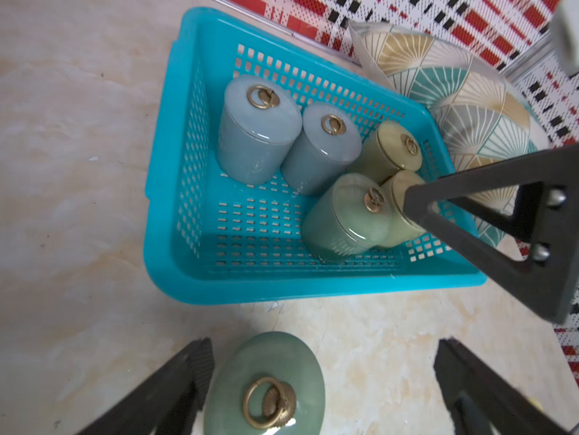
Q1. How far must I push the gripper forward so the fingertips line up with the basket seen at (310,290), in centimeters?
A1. Approx. 7.2 centimeters.

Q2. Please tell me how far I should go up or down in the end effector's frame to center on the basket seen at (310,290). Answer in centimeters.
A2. 3.7 centimeters down.

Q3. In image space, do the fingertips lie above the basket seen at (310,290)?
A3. No.

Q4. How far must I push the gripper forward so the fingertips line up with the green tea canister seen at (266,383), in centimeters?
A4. Approx. 2.9 centimeters.

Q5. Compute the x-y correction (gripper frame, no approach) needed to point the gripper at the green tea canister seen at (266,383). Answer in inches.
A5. 1.4 inches to the left and 2.7 inches down.

